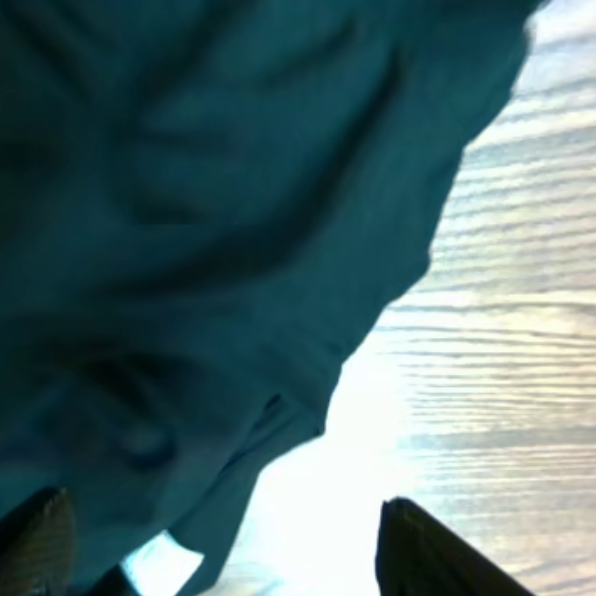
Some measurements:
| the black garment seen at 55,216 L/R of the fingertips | left |
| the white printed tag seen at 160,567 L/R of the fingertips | left |
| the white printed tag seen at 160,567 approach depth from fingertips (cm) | 9.7 |
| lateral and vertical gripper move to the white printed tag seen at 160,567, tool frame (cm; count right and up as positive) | [-2.9, -12.7] |
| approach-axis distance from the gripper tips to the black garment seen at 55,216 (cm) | 12.3 |
